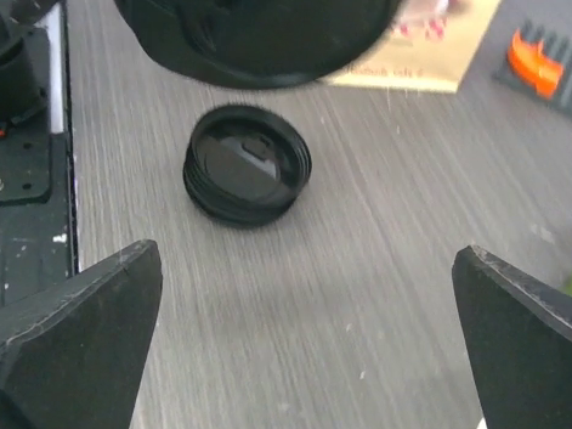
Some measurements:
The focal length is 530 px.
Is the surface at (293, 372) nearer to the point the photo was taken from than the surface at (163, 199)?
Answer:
yes
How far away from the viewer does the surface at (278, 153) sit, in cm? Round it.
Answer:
about 41 centimetres
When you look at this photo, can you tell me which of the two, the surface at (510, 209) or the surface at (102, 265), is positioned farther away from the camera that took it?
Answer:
the surface at (510, 209)
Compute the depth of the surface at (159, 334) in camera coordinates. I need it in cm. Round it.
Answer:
about 35 centimetres
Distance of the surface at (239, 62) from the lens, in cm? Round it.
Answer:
about 17 centimetres
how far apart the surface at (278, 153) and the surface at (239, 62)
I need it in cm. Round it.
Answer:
about 25 centimetres
